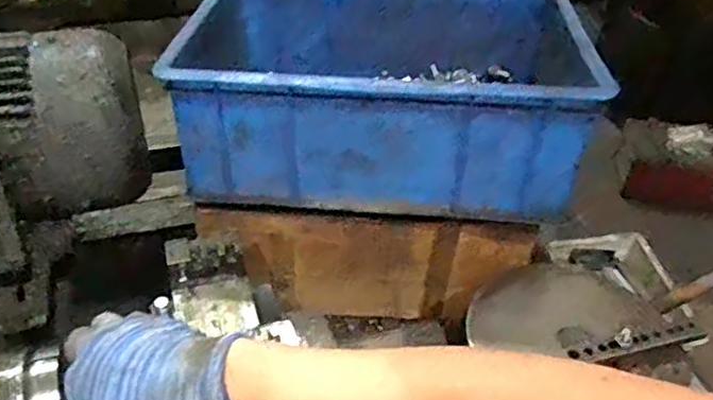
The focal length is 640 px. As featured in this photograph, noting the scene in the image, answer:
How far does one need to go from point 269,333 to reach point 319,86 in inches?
8.35

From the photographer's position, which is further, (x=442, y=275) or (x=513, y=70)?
(x=513, y=70)

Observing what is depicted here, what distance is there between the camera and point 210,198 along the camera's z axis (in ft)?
2.099

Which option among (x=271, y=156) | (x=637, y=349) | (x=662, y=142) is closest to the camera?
(x=637, y=349)

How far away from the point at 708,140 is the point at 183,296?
2.007 meters

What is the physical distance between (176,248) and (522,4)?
49.6cm

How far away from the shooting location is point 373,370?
1.037 ft

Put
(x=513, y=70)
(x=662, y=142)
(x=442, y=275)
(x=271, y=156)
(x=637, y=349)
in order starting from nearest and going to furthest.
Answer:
(x=637, y=349) → (x=271, y=156) → (x=442, y=275) → (x=513, y=70) → (x=662, y=142)

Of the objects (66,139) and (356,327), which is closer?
(66,139)

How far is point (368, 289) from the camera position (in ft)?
2.379

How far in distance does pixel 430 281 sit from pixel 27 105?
17.76 inches

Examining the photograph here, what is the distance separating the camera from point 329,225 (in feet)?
2.171

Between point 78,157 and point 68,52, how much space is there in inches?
4.09

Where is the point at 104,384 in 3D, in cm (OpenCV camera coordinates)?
(-13.6, 10.0, 34.1)

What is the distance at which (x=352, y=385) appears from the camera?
0.319 metres

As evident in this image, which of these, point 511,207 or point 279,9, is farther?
point 279,9

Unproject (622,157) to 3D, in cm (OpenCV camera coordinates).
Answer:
(94.4, -15.0, 229.8)

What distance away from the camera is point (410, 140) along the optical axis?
0.583 metres

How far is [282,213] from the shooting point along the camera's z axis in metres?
0.653

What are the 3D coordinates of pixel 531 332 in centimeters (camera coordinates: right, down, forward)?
(16.1, 12.2, 58.5)

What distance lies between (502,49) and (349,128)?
1.051 feet

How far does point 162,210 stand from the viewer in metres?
0.903

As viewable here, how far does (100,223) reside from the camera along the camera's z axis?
2.871ft
